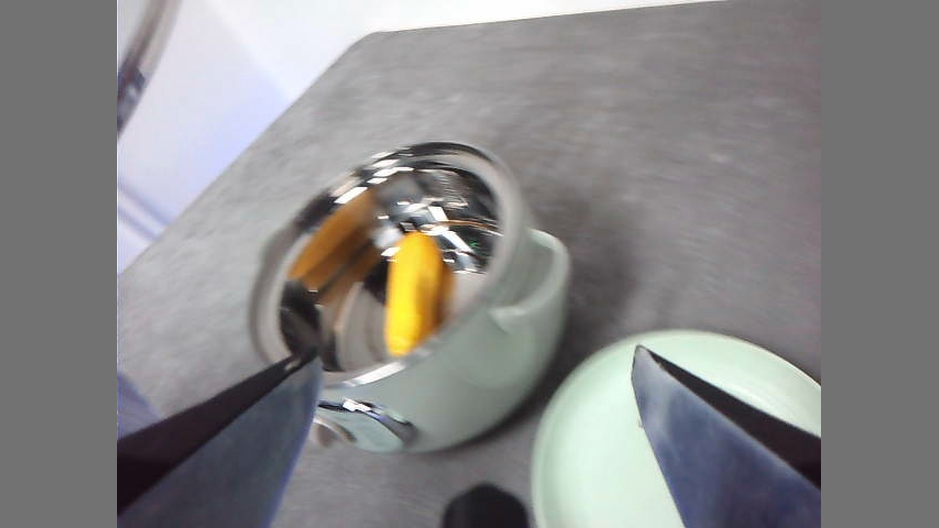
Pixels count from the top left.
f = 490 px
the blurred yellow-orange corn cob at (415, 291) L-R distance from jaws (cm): 5.1 left
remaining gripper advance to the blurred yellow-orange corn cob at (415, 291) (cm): 26.0
